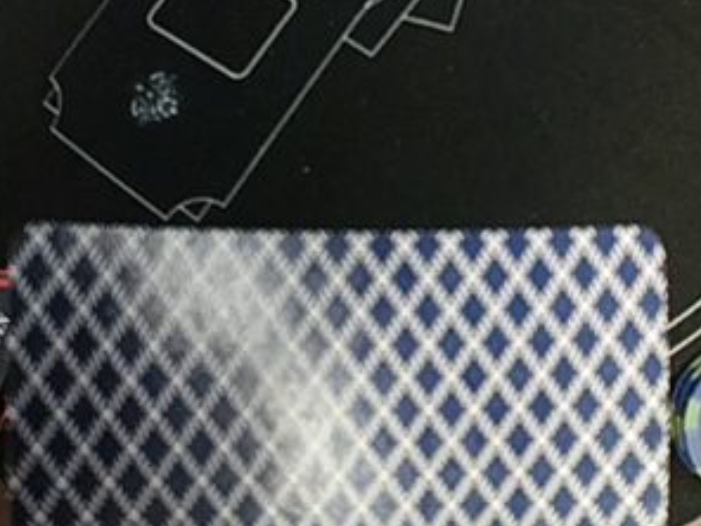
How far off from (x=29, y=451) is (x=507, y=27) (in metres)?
0.205

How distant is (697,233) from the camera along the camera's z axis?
213mm

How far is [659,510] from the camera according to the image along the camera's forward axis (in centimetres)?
7.1

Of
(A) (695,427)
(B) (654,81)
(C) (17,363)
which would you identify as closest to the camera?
(C) (17,363)

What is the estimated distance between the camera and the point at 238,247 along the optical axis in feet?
0.231

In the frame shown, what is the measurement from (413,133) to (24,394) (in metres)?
0.182

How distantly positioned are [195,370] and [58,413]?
0.043ft

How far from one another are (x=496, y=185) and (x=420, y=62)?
4.6cm

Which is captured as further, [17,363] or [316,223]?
[316,223]

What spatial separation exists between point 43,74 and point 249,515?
0.240m

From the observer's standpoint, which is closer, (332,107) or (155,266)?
(155,266)

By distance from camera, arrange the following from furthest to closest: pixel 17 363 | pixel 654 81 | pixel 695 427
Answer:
pixel 654 81
pixel 695 427
pixel 17 363

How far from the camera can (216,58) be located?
0.253 metres

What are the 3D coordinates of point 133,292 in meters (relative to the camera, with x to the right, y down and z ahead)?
(-0.019, 0.003, 0.069)

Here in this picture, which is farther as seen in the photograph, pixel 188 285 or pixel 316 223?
pixel 316 223

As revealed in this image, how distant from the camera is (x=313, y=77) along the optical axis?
0.245 meters

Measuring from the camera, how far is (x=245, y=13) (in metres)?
0.254

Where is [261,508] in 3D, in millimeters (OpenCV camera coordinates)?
(-8, 22, 69)

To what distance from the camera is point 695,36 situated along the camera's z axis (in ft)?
0.725

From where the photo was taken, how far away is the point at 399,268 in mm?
71

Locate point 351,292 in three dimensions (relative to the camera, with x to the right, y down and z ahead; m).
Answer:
(0.000, 0.003, 0.071)

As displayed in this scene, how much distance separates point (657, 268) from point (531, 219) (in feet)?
0.503

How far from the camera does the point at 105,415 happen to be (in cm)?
6.8
